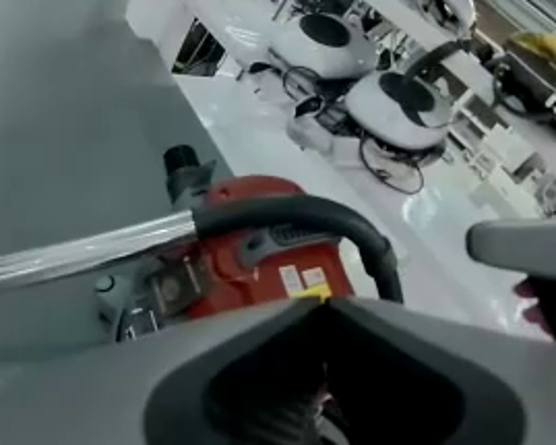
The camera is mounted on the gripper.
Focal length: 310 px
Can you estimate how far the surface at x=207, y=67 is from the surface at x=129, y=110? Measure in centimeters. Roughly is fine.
87
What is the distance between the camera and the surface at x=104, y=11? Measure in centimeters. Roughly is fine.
120
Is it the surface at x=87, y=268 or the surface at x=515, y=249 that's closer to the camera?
surface at x=515, y=249
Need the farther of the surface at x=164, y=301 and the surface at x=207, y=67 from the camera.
surface at x=207, y=67
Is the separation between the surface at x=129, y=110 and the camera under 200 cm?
Yes.
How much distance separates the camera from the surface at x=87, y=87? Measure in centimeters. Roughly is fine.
91
